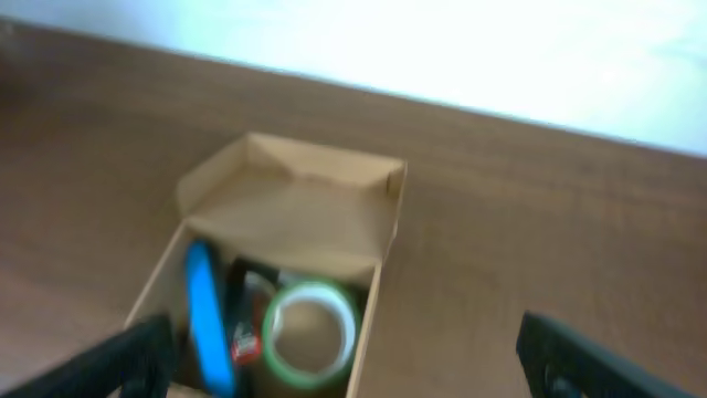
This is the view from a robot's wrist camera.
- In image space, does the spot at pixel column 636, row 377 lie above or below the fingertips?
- below
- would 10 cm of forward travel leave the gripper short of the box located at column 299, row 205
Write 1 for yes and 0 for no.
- 1
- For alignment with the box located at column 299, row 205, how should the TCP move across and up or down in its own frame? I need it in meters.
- left by 0.055 m / down by 0.092 m
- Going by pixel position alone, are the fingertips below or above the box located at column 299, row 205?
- below
